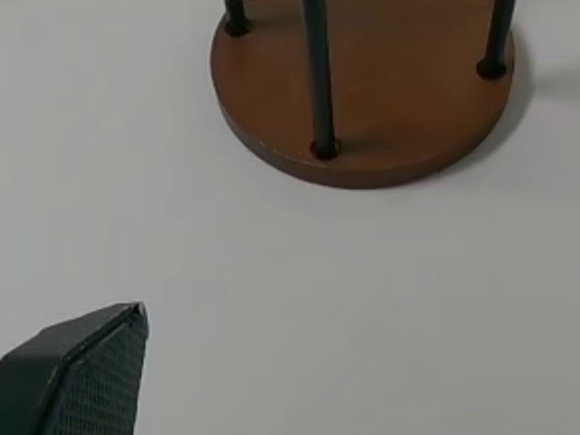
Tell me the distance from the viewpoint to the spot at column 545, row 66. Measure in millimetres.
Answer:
276mm
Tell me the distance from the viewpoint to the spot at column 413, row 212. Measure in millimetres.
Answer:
250mm
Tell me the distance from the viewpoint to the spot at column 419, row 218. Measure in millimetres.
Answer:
249mm
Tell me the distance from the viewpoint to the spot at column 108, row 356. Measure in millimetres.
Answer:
87mm
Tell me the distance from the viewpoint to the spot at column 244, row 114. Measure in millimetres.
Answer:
263mm
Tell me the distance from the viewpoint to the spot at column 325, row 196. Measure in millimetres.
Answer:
256mm
